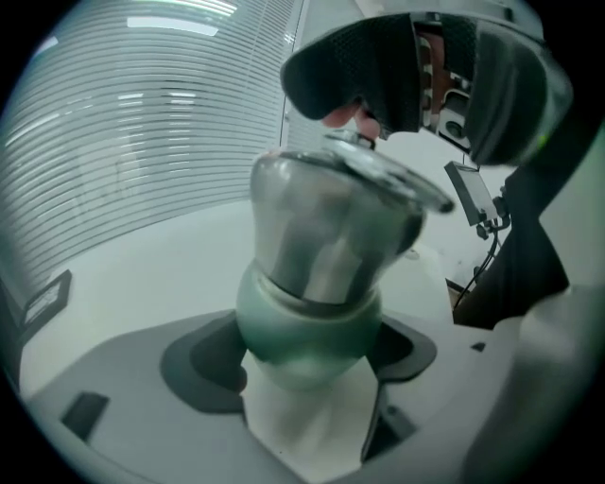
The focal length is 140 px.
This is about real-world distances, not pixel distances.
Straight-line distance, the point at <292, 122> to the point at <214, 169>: 36.6 cm.
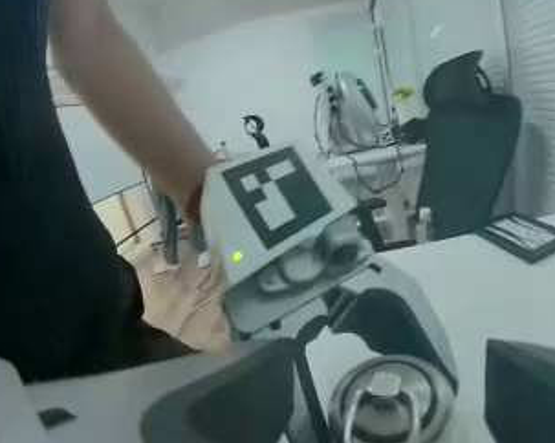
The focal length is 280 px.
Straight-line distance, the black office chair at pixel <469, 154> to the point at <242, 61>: 398.3 cm.
